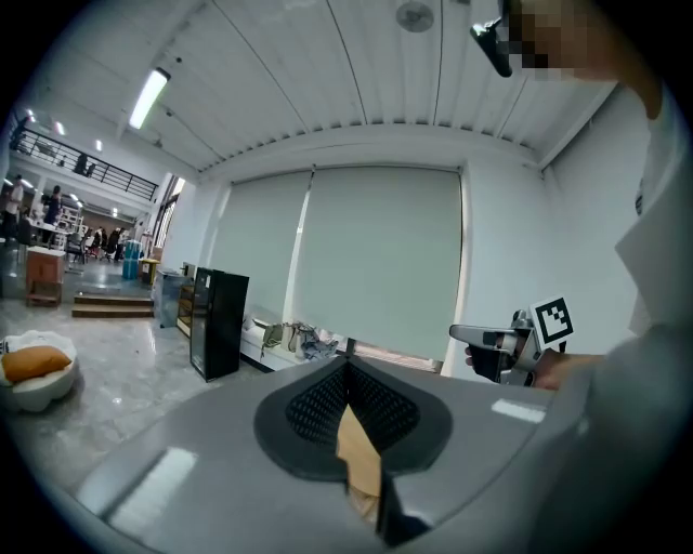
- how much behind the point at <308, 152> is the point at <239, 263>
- Looks like 0.43 m.
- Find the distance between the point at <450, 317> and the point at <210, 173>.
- ~4.48 m
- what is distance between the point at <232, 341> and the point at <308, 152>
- Roughly 2.37 m in a straight line.
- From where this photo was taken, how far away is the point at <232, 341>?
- Roughly 1.42 m.
